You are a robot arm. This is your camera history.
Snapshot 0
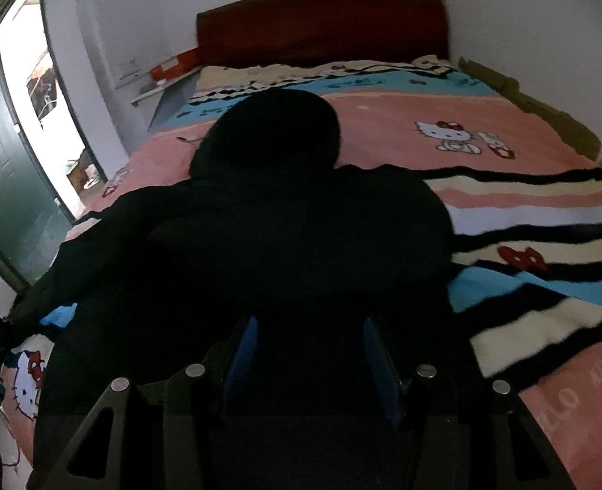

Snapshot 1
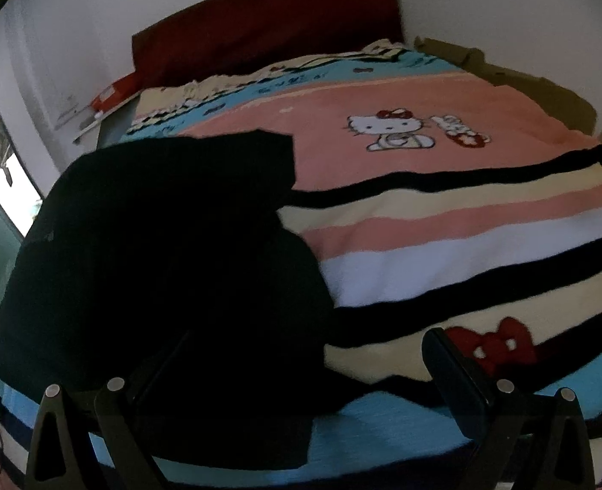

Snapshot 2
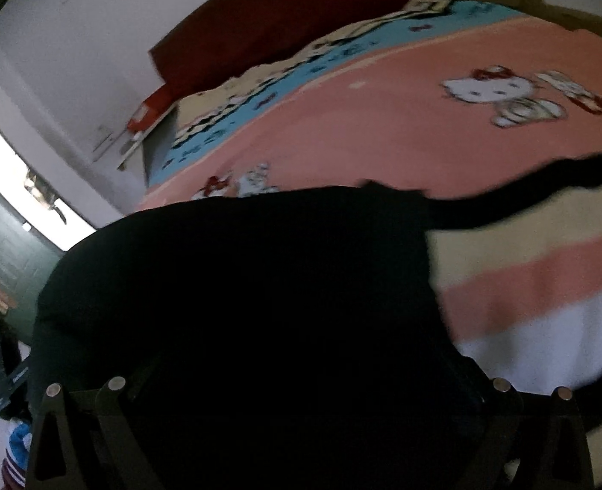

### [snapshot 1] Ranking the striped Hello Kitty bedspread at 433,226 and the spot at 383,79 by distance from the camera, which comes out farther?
The spot at 383,79.

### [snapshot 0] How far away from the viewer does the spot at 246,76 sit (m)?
1.197 m.

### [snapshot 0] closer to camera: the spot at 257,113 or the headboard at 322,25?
The spot at 257,113.

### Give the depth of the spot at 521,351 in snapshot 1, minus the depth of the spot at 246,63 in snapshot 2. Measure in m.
-0.895 m.

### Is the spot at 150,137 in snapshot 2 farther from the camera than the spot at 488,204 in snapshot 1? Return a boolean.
True

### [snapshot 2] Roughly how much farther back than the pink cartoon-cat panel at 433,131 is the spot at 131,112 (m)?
0.895 m.

